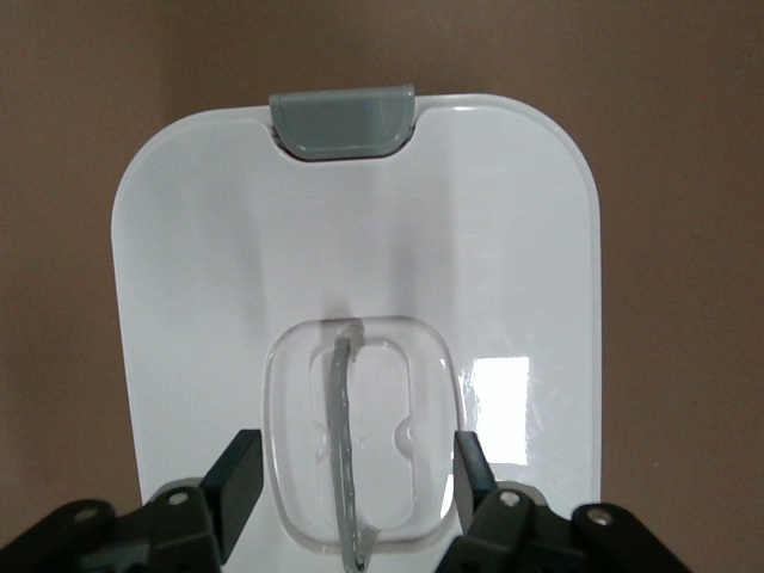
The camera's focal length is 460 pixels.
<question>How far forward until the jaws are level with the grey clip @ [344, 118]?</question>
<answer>0.050m</answer>
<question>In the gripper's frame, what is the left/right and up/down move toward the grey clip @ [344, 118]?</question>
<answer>0.008m to the left, then 0.134m up</answer>
